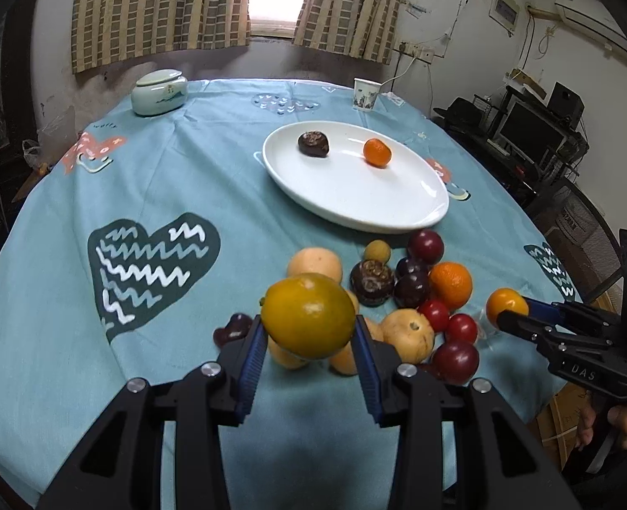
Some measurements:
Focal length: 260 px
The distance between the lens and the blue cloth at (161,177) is 11in.
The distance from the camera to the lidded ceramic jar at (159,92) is 15in.
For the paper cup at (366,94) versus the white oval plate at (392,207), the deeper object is the paper cup.
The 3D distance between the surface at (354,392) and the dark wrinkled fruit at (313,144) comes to 12in.
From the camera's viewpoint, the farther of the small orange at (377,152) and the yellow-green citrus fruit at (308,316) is the small orange.
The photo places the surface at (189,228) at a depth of 9in.
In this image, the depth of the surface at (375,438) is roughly 6in.
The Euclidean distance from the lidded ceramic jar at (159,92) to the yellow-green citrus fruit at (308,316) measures 22in.
